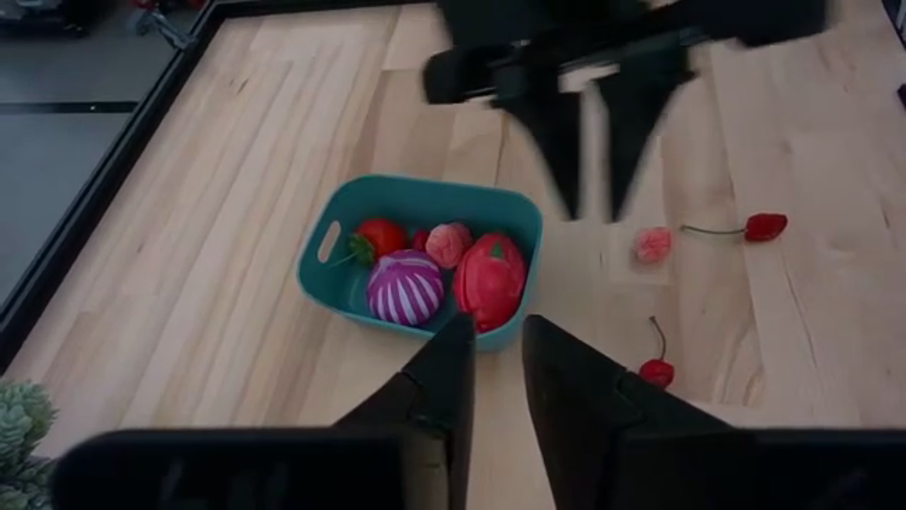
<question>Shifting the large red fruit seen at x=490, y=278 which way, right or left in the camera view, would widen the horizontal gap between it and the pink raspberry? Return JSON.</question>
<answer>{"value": "left"}</answer>
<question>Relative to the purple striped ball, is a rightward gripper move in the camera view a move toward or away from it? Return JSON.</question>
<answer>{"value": "away from"}</answer>
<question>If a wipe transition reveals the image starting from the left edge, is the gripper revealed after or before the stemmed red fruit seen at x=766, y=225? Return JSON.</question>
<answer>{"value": "before"}</answer>
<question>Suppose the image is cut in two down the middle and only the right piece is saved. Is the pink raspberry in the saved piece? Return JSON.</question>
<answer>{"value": "yes"}</answer>
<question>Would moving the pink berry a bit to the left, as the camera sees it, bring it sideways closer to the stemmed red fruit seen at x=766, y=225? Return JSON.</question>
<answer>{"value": "no"}</answer>
